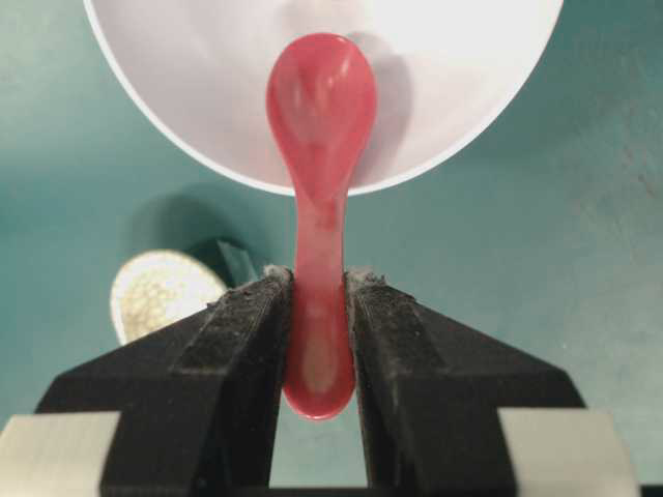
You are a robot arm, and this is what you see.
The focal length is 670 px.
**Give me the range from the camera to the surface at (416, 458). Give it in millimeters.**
76 millimeters

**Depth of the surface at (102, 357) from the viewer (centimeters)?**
9.3 centimeters

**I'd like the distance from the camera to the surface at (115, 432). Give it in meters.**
0.076 meters

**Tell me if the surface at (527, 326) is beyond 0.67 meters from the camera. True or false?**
False

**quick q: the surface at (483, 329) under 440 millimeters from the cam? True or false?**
True

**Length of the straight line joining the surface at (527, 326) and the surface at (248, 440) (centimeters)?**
20.7 centimeters

